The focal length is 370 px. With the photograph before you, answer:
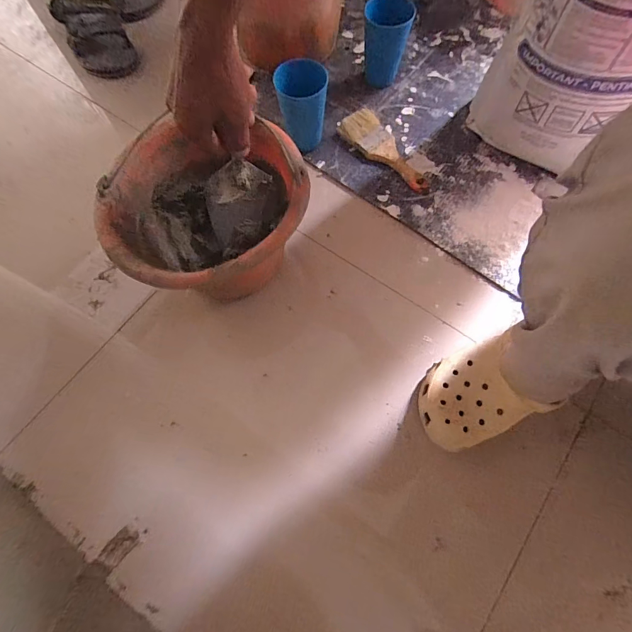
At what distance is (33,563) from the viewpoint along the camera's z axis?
15.30 inches

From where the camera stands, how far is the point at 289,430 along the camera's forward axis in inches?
19.31

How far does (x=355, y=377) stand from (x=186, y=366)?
0.795 feet

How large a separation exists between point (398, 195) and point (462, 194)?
0.346 ft

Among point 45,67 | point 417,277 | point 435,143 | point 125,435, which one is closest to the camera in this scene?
point 125,435

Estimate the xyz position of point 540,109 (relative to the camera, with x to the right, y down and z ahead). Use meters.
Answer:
(0.316, -0.290, 0.516)

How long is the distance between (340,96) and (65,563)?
80.9 centimetres

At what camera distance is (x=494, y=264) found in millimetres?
560

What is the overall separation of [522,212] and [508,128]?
0.432ft

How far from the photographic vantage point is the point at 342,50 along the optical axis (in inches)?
28.57

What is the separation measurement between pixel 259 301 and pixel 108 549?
0.364 metres

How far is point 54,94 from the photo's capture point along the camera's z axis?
708mm

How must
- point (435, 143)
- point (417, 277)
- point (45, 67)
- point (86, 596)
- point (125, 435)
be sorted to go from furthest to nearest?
point (45, 67) > point (435, 143) > point (417, 277) > point (125, 435) > point (86, 596)

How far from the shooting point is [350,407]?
50.7 cm

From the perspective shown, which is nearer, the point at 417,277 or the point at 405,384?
the point at 405,384

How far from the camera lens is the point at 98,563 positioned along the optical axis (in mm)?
439

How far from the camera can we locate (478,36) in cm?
72.4

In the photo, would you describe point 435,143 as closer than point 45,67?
Yes

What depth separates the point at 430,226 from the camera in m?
0.588

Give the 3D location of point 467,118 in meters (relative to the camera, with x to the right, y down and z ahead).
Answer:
(0.268, -0.349, 0.649)

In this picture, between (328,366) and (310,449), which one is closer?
(310,449)

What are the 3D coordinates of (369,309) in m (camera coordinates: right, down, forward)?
(0.081, -0.010, 0.557)

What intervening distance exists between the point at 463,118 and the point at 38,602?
879 millimetres
